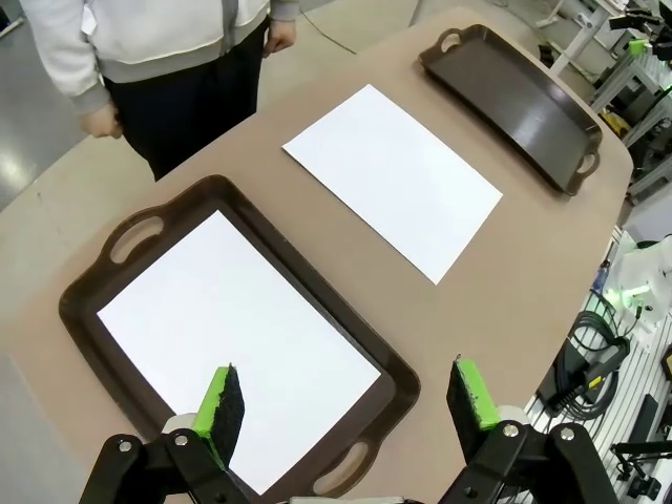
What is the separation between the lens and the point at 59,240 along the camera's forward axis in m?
1.283

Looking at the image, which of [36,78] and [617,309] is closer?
[617,309]

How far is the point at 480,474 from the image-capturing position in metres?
0.080

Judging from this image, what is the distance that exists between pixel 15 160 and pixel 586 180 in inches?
87.99

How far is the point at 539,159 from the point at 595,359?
0.446m

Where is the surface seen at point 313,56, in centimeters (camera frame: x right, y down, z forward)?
(-11.3, -108.2, 185.8)

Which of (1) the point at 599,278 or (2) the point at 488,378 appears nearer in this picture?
(2) the point at 488,378

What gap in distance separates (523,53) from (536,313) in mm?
658

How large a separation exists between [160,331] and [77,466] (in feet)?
3.886

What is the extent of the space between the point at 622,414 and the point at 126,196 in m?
1.812

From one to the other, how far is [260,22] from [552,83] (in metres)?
0.639

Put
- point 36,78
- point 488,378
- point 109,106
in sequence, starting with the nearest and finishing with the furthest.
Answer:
point 488,378 → point 109,106 → point 36,78

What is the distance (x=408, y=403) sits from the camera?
1.389 feet

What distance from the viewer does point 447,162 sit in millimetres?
585

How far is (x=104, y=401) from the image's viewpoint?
38.2 centimetres

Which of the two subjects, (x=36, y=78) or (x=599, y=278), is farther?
(x=36, y=78)

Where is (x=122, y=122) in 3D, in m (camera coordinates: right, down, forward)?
(-0.422, -0.266, 0.641)

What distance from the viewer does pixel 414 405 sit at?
1.465 feet

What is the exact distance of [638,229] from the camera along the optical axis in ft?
5.469

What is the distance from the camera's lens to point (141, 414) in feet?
1.242

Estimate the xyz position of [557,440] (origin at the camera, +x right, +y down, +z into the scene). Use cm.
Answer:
(6.6, 5.5, 9.0)

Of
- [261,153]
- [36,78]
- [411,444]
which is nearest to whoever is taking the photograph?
[411,444]

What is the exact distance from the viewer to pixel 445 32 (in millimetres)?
664
